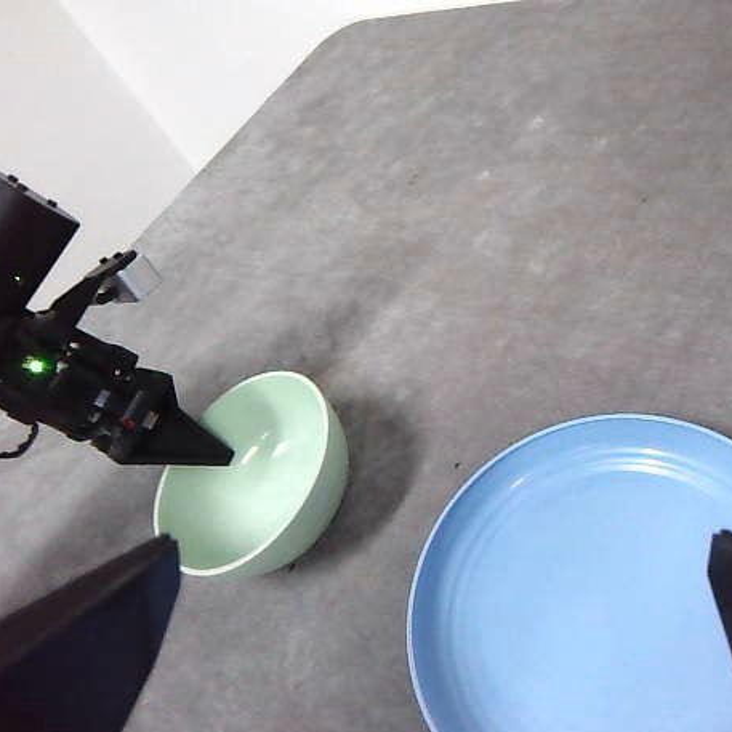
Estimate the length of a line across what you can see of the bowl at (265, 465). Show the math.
Actual span ≈ 13.2 cm
Edge pixels: (192, 575), (320, 391)
Span in pixels = √((320 - 192)² + (575 - 391)²) = 224 px
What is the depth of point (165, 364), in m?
0.65
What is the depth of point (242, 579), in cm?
46.0
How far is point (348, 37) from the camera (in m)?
0.92
